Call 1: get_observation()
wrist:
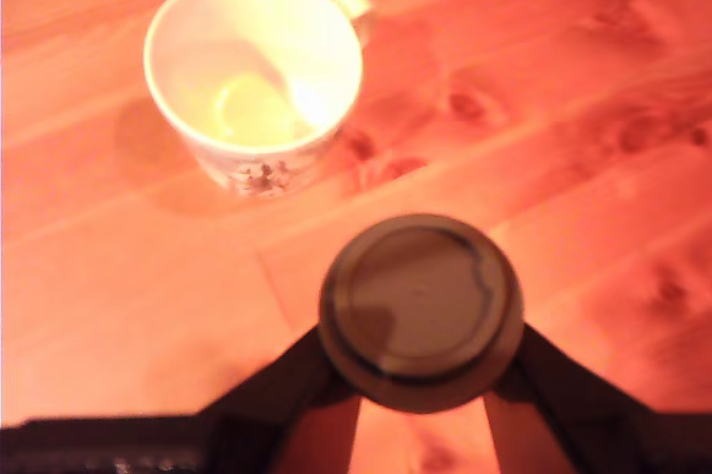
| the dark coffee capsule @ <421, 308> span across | 3.5 centimetres |
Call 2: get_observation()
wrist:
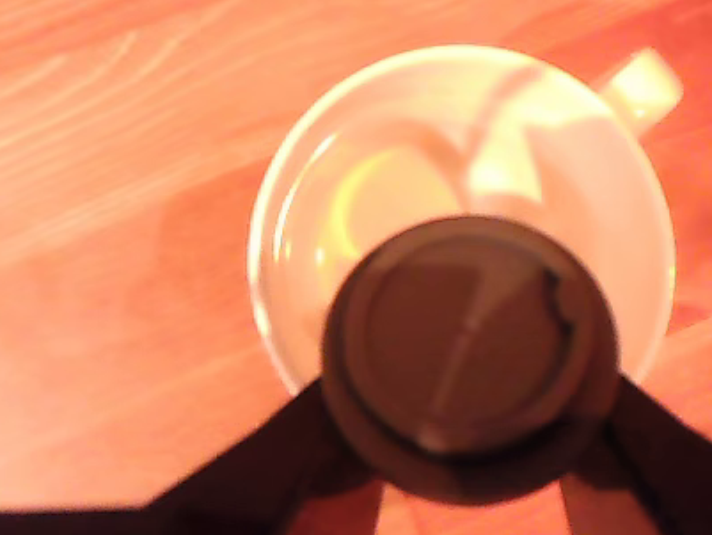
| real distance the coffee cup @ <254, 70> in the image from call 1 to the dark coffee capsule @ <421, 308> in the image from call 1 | 22.3 centimetres |
